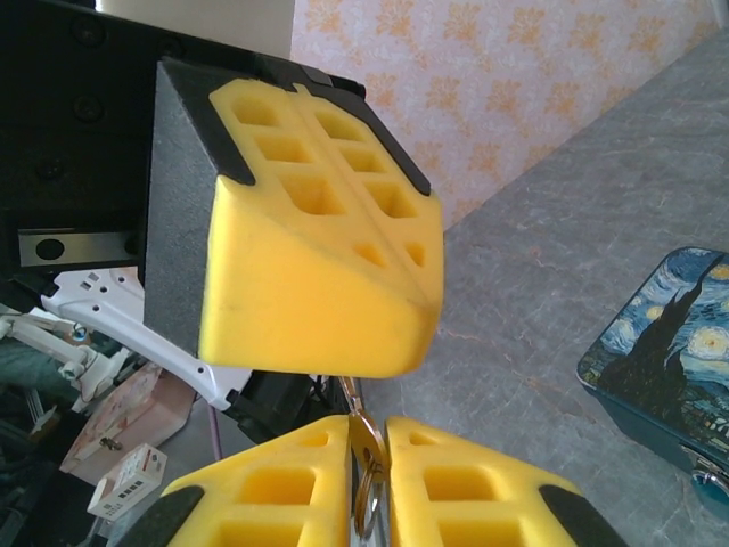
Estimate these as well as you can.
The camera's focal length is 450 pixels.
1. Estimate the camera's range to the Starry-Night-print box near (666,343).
approximately 27.8 centimetres
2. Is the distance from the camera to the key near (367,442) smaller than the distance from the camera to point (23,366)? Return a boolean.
true
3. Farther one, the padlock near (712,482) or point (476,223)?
point (476,223)
